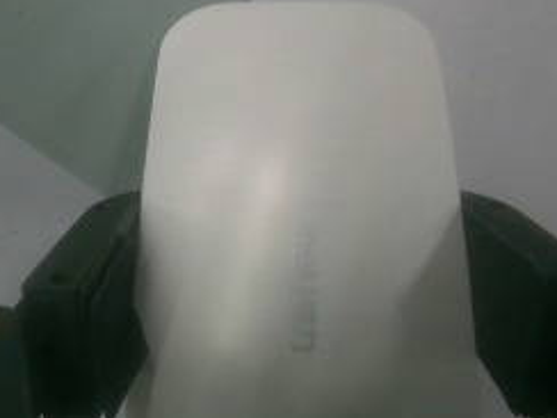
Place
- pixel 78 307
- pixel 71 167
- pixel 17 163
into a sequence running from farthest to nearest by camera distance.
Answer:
pixel 17 163
pixel 71 167
pixel 78 307

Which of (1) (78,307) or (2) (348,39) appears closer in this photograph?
(1) (78,307)

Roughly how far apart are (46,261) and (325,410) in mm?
49

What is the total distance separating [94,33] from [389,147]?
66mm

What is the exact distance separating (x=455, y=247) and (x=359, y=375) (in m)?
0.028

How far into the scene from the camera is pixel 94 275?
70 millimetres

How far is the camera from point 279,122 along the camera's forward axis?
0.094 m

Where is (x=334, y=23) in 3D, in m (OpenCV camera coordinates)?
(0.011, -0.038, 0.102)

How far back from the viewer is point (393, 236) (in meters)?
0.089

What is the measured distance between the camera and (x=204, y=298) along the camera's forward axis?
0.085 metres

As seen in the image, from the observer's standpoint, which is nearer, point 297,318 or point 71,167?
point 297,318

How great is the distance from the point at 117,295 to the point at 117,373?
12 mm

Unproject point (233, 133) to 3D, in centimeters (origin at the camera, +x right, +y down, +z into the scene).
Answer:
(-0.9, -1.4, 9.3)

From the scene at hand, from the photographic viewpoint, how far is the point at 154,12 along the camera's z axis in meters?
0.111

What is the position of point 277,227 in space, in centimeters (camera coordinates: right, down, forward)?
(0.0, 0.3, 8.8)

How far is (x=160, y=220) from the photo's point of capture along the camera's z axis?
8.9 centimetres

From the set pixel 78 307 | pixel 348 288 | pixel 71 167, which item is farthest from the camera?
pixel 71 167

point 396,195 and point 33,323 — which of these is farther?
point 396,195

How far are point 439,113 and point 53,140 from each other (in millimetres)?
79

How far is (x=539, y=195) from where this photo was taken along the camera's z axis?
134mm

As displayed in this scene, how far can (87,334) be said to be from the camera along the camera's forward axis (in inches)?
2.62

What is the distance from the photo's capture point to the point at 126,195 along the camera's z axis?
0.319 ft
